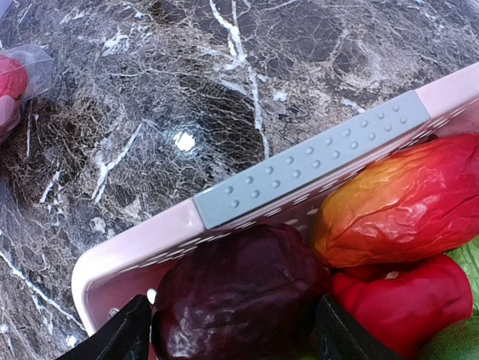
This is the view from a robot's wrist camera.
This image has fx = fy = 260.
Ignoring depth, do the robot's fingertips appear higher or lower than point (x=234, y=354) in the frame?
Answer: higher
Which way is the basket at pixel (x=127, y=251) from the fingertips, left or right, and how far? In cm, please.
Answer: left 3.5 centimetres
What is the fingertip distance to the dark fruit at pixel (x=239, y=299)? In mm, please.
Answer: about 17 millimetres
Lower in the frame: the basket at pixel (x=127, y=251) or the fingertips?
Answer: the fingertips
